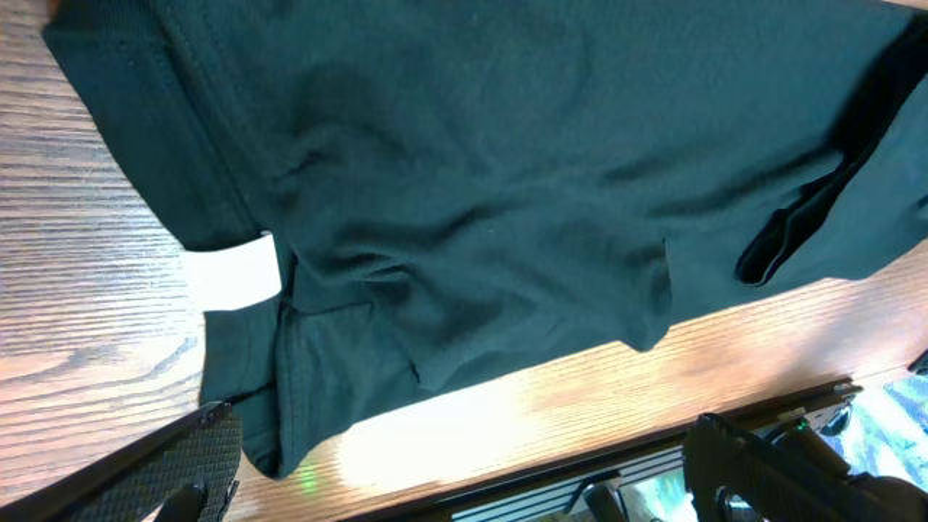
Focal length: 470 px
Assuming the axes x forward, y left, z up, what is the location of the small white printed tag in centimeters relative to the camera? (18.6, 9.2, -0.5)
